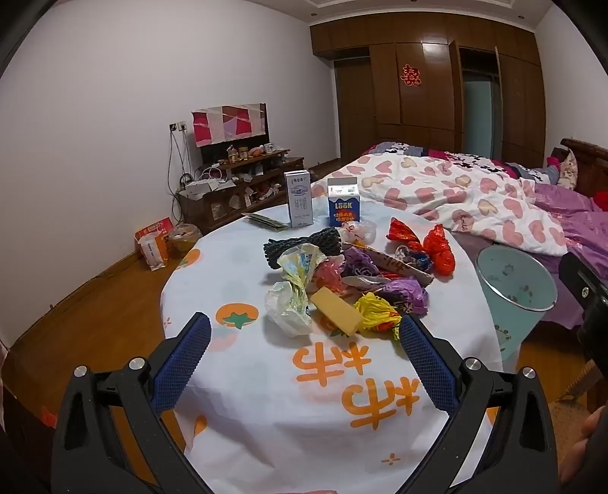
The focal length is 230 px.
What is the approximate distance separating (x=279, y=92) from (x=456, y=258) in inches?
123.53

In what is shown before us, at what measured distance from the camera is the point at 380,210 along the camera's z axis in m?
0.587

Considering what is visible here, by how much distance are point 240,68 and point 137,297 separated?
254.4 centimetres

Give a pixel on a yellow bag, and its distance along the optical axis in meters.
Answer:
[376,312], 0.273 meters

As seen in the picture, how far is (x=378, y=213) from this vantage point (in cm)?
57.0

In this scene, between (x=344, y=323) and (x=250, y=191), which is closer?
(x=344, y=323)

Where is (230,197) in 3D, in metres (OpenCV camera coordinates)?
(-0.651, -0.464, 1.978)

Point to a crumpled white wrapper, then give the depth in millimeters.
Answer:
(289,308), 275 millimeters

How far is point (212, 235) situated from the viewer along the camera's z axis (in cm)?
54.4

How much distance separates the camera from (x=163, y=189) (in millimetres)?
1798

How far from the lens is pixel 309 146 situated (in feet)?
11.347

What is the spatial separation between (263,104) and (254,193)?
1.113 m

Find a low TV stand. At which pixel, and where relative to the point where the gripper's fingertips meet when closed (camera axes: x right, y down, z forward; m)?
(239, 188), offset (-0.591, -0.592, 1.897)

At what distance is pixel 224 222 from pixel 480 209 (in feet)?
6.119

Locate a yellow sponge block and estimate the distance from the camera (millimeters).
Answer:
[335, 311], 279 millimeters

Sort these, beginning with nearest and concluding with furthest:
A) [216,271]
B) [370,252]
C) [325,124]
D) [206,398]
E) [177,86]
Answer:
[206,398], [370,252], [216,271], [177,86], [325,124]

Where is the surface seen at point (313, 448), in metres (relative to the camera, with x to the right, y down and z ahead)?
(0.008, 0.181, 0.156)

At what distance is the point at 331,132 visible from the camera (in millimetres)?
3887

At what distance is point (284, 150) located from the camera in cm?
247.9

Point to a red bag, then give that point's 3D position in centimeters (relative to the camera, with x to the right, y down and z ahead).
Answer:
[437,243], at (22.8, -1.1, 35.5)

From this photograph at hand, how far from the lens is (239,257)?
457 mm

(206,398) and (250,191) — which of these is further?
(250,191)
